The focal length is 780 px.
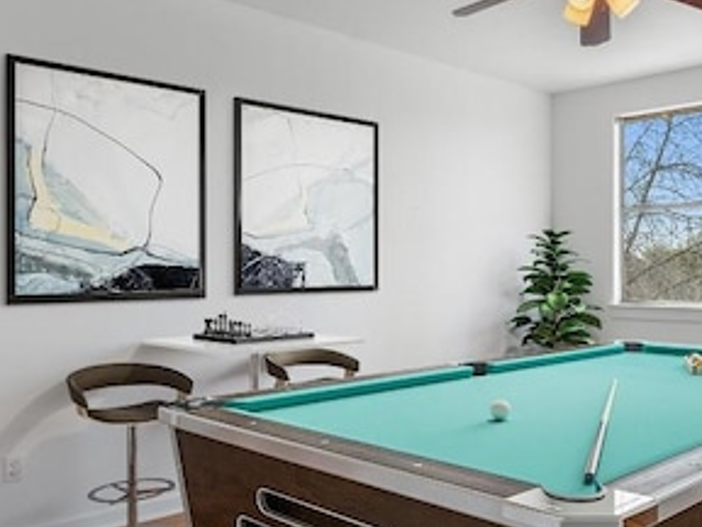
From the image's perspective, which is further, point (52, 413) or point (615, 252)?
point (615, 252)

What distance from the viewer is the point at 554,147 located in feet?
19.9

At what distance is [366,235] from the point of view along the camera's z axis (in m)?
4.88

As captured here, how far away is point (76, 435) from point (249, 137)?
1693 mm

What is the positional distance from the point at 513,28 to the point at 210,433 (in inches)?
129

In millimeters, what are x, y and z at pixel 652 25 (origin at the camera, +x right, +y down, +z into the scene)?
(1712, -1365, 4215)

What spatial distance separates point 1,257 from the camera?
12.2 feet

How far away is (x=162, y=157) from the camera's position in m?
4.12

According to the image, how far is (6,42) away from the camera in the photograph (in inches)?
146

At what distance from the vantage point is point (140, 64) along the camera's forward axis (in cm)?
407

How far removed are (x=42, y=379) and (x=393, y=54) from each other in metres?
2.73

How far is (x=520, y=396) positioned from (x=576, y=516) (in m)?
1.22

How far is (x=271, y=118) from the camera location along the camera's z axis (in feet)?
14.7

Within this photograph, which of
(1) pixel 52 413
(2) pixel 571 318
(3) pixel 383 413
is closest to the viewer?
(3) pixel 383 413

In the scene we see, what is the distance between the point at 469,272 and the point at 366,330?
99 centimetres

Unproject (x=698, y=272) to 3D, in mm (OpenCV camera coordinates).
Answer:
(2428, 61, 5121)

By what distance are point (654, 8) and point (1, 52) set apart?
3091 millimetres

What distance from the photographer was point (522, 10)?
4.13 meters

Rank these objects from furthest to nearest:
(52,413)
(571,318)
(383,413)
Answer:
(571,318) > (52,413) > (383,413)

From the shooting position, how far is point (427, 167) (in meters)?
5.23

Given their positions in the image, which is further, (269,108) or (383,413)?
(269,108)

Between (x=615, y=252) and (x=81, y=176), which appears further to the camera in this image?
(x=615, y=252)

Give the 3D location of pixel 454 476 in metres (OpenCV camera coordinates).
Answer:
(0.19, 0.39, 1.41)
